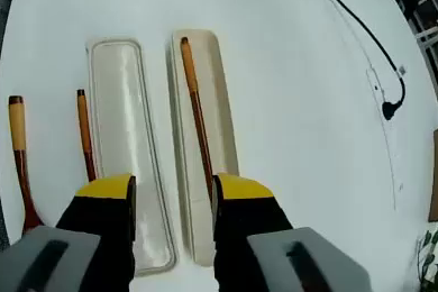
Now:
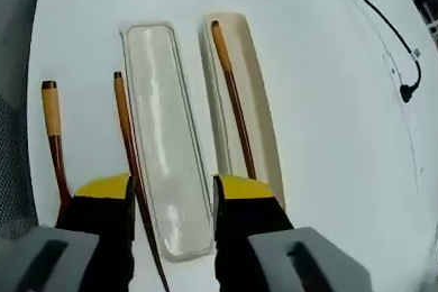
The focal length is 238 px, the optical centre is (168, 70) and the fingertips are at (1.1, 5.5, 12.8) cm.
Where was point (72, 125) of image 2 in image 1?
[36, 140]
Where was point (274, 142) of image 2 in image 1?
[236, 160]
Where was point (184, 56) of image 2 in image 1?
[149, 74]
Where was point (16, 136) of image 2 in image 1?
out of view
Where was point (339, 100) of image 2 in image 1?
[313, 118]
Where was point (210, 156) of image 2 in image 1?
[170, 174]
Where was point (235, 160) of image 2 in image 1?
[195, 178]
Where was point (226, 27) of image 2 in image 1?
[195, 44]
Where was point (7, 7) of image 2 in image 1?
out of view
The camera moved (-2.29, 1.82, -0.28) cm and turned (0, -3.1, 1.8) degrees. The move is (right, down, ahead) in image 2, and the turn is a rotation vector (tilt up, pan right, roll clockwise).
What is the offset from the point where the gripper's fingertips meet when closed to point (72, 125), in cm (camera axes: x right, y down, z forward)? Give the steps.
Same point in image 1: (36, 140)
Lens distortion: too large to triangulate
Depth ≈ 20.2 cm
Right of the camera ≈ -8.8 cm
Down from the camera ≈ 5.0 cm
Offset = (right, down, depth) - fingertips = (-8.8, 5.0, 20.2) - (1.1, 5.5, 12.8) = (-9.9, -0.5, 7.4) cm
Between the fingers? no
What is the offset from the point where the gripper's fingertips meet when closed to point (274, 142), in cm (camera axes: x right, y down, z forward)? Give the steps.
Same point in image 1: (236, 160)
Lens distortion: too large to triangulate
Depth ≈ 20.1 cm
Right of the camera ≈ 10.0 cm
Down from the camera ≈ 6.7 cm
Offset = (right, down, depth) - fingertips = (10.0, 6.7, 20.1) - (1.1, 5.5, 12.8) = (8.9, 1.2, 7.3) cm
Between the fingers? no
